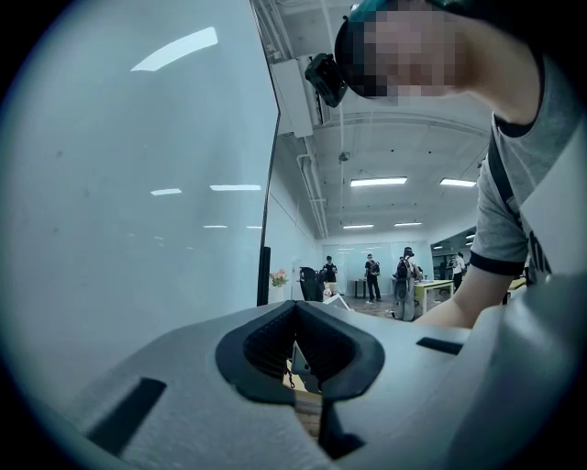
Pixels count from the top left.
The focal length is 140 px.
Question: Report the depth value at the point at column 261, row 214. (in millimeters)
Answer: Approximately 336 millimeters

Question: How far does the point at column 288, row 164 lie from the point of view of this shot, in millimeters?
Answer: Approximately 2688 millimeters

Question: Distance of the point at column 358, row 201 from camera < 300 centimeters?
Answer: No

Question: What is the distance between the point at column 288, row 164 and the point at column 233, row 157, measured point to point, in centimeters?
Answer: Approximately 276.9 centimeters

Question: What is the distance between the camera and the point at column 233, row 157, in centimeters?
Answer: Approximately 22.2 centimeters

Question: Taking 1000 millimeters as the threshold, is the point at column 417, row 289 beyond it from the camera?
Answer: Yes

